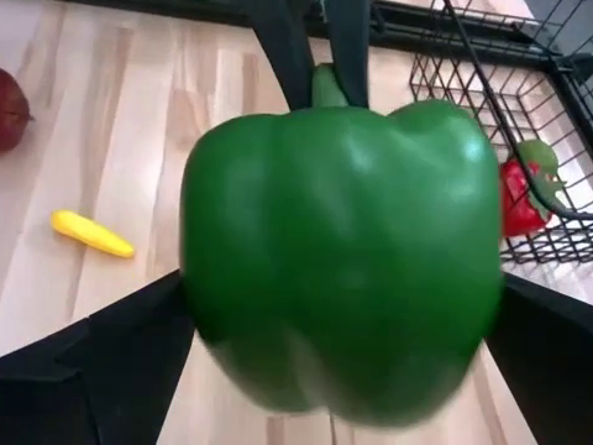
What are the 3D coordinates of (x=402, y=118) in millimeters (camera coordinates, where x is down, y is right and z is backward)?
(-22, 22, -83)

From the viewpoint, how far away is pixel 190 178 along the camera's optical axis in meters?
0.085

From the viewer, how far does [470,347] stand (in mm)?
85

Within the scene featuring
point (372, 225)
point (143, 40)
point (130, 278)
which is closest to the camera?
point (372, 225)

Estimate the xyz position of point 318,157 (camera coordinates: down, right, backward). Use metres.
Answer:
(-0.012, 0.004, -0.074)

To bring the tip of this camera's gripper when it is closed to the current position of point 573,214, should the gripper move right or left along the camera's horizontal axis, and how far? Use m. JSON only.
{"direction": "right", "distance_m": 0.160}

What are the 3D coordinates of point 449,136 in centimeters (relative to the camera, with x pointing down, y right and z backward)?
(-1.7, 3.0, -7.9)

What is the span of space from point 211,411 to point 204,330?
0.659 feet

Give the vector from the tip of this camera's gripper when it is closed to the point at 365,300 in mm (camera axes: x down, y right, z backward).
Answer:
(-3, -1, 35)

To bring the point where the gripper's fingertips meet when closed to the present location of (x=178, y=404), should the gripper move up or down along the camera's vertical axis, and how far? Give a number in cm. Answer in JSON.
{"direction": "down", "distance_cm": 10.0}

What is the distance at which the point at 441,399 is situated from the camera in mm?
93

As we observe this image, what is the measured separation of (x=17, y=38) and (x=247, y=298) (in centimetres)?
44.5

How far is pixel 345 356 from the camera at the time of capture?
0.266 feet

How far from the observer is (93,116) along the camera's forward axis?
0.363m

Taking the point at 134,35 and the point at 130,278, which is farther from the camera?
the point at 134,35

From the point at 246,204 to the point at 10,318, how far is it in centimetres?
26.9

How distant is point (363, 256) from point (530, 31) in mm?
645

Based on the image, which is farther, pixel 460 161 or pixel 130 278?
pixel 130 278

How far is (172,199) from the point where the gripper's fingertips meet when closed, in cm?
25.8

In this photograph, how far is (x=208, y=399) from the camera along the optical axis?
26.8 cm

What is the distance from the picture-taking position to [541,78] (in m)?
0.537

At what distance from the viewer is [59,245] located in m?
0.299

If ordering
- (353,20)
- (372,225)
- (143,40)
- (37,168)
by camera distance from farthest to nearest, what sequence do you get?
(143,40), (37,168), (353,20), (372,225)

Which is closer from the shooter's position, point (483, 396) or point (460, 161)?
point (460, 161)

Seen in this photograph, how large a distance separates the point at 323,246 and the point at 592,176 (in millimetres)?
516

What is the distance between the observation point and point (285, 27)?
10.2cm

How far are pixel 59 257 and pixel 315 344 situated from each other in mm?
276
